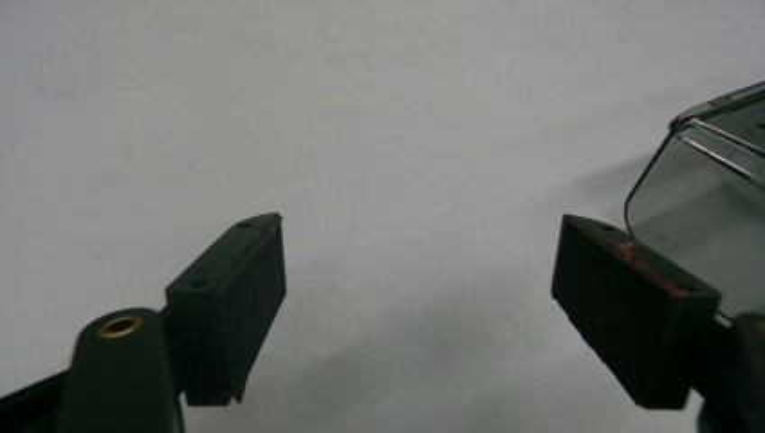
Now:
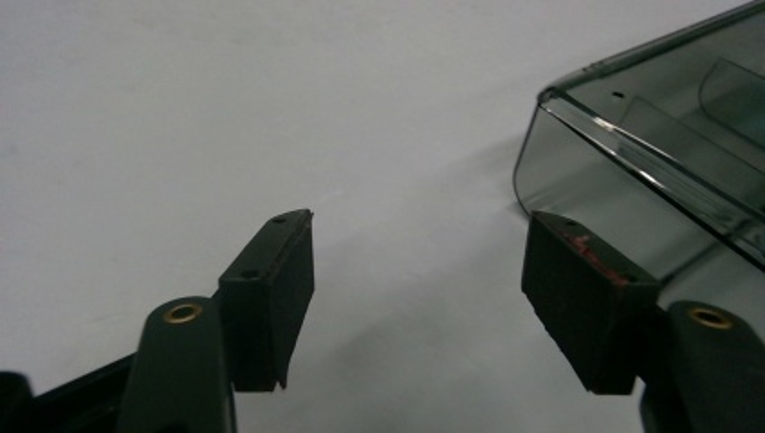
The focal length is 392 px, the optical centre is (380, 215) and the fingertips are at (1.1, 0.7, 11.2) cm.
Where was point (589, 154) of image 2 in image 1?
[728, 182]
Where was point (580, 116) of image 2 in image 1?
[725, 145]
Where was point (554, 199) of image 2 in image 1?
[669, 226]
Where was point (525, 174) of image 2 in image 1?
[641, 200]
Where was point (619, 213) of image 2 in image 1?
[742, 245]
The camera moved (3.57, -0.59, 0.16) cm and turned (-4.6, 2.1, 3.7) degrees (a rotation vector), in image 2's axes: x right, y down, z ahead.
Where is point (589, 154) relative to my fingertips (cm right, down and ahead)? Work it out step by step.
Match in image 1: (728, 182)
Lens distortion: small
Without the rotation = (728, 182) rotated by (4.6, -2.1, -3.7) degrees = (703, 130)
Disparity in x = 703 − 589 = 114 px
Pixels from centre = 703 − 380 = 323 px
Depth = (focal length × move right − pixels from centre × move ahead) / disparity = (392 × 3.57 − 323 × 0.16) / 114 = (1399.44 − 51.68) / 114 = 1347.76 / 114 = 11.8 cm
Right of the camera = (x − centre x) × depth / focal length = (589 − 380) × 11.8 / 392 = 6.3 cm
Down from the camera = (y − centre y) × depth / focal length = (154 − 215) × 11.8 / 392 = -1.8 cm
From the fingertips = (right, down, depth) − fingertips = (6.3, -1.8, 11.8) − (1.1, 0.7, 11.2) = (5.2, -2.5, 0.6) cm
If I closed now, would that point be between the fingertips? no
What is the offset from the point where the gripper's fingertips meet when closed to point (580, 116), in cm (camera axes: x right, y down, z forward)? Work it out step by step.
Match in image 1: (725, 145)
Lens distortion: small
Without the rotation = (725, 145) rotated by (4.6, -2.1, -3.7) degrees = (701, 93)
Disparity in x = 701 − 580 = 121 px
Pixels from centre = 701 − 380 = 321 px
Depth = (focal length × move right − pixels from centre × move ahead) / disparity = (392 × 3.57 − 321 × 0.16) / 121 = (1399.44 − 51.36) / 121 = 1348.08 / 121 = 11.1 cm
Right of the camera = (x − centre x) × depth / focal length = (580 − 380) × 11.1 / 392 = 5.7 cm
Down from the camera = (y − centre y) × depth / focal length = (116 − 215) × 11.1 / 392 = -2.8 cm
From the fingertips = (right, down, depth) − fingertips = (5.7, -2.8, 11.1) − (1.1, 0.7, 11.2) = (4.6, -3.5, -0.1) cm
If I closed now, would that point be between the fingertips? no
